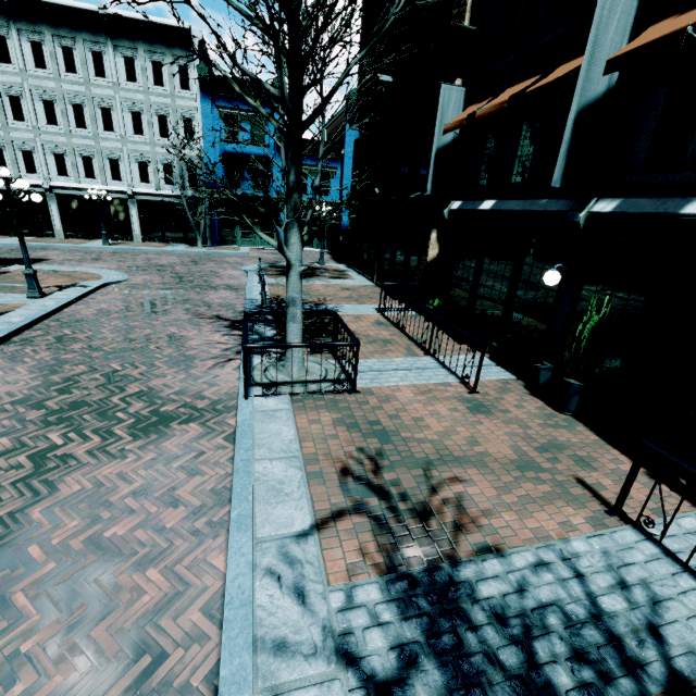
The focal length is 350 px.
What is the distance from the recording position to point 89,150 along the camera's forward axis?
23.6m

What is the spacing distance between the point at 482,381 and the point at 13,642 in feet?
24.7

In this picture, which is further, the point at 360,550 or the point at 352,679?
the point at 360,550

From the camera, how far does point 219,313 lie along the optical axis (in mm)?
11234

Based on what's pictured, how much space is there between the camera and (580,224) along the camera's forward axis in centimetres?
656

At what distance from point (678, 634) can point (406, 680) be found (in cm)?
246

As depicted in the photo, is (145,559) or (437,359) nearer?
(145,559)

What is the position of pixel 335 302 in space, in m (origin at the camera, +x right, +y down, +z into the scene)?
(-0.47, -1.70, 13.12)

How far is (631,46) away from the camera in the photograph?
204 inches

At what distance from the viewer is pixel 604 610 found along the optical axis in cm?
315

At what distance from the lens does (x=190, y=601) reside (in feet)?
10.2

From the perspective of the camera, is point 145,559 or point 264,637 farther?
point 145,559

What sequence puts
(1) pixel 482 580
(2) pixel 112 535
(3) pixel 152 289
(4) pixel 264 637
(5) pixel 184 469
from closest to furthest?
(4) pixel 264 637 → (1) pixel 482 580 → (2) pixel 112 535 → (5) pixel 184 469 → (3) pixel 152 289

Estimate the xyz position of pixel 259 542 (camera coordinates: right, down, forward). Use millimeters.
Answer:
(-906, 1985, 3559)

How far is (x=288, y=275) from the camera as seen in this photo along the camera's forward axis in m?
6.46

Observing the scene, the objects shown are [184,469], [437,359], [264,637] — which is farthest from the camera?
[437,359]

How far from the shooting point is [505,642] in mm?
2861

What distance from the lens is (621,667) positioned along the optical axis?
2754 millimetres

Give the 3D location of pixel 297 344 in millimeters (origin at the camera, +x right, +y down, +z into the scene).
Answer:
(-864, -65, 5949)

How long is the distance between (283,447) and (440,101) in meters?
10.5

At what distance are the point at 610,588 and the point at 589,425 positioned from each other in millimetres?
3445

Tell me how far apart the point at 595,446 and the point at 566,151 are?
508 cm

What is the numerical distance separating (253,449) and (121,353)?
198 inches
